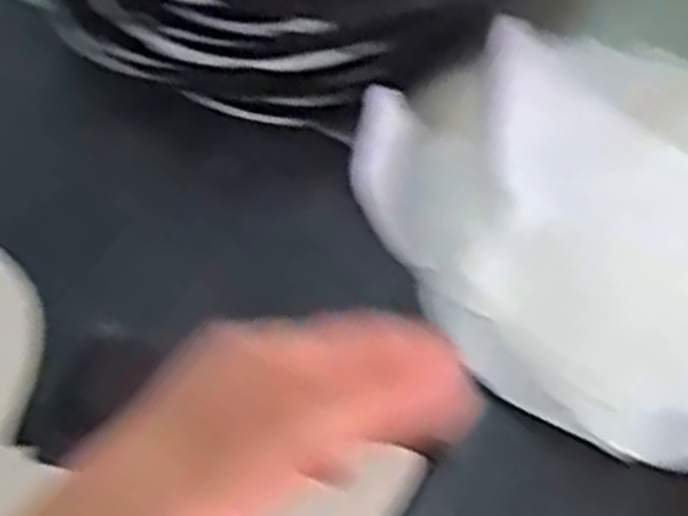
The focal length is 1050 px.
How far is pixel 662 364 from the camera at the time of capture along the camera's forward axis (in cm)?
37.8

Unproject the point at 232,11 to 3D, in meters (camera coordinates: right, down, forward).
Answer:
(-0.040, -0.087, 0.389)

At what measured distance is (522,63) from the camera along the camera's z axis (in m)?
0.42

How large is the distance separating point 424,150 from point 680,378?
0.425ft

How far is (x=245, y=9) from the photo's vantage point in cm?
39.1

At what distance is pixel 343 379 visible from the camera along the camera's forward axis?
238 mm

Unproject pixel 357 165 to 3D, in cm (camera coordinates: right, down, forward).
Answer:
(0.5, -3.6, 42.1)

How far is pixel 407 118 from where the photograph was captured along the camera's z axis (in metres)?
0.42

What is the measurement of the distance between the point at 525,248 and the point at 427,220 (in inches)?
1.54

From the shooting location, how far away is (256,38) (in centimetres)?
39.7

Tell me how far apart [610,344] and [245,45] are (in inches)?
6.84

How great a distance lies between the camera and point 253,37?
39.7cm

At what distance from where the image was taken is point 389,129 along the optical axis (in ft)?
1.37

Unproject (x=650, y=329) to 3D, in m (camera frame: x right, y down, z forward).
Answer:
(0.111, 0.026, 0.381)

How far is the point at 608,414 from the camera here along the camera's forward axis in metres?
0.38
